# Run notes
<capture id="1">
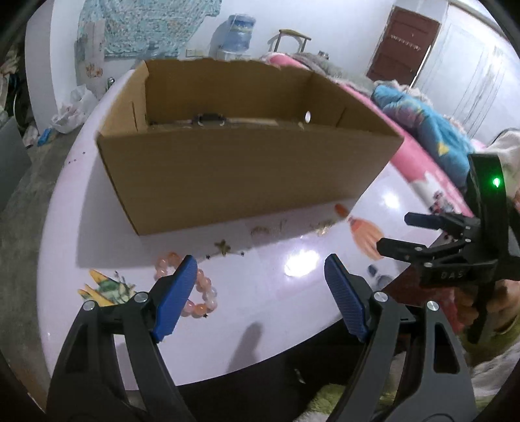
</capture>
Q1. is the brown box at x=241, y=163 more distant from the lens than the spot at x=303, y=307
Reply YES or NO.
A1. NO

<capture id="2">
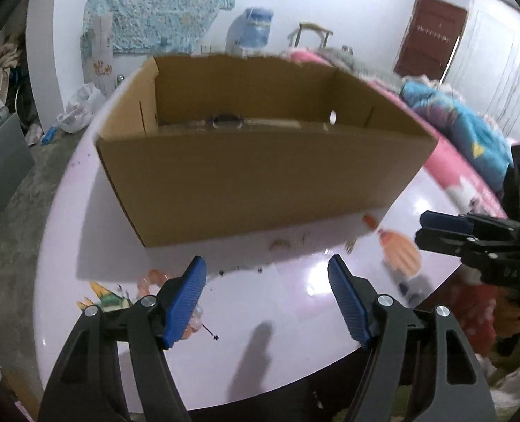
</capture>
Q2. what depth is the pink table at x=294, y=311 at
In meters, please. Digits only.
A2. 0.154

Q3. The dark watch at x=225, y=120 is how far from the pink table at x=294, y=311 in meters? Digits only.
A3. 0.252

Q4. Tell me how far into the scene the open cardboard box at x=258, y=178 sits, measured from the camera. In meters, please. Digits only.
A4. 0.134

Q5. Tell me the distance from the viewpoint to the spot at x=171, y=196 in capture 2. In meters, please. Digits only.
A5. 0.126

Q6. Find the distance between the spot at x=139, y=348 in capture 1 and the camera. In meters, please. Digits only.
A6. 0.044

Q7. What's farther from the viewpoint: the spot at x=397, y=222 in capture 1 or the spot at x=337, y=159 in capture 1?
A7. spot at x=397, y=222 in capture 1

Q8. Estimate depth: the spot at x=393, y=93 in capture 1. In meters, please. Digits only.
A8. 0.641

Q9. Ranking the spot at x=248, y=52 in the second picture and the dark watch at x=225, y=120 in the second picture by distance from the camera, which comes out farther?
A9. spot at x=248, y=52 in the second picture

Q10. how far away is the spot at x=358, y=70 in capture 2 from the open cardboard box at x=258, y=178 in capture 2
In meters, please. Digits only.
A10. 0.751

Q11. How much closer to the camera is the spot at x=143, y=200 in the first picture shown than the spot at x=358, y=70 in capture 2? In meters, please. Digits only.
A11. 0.462

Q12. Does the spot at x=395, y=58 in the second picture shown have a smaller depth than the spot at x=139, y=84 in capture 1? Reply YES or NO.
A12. NO

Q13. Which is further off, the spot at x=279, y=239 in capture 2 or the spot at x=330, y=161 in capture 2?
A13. spot at x=279, y=239 in capture 2

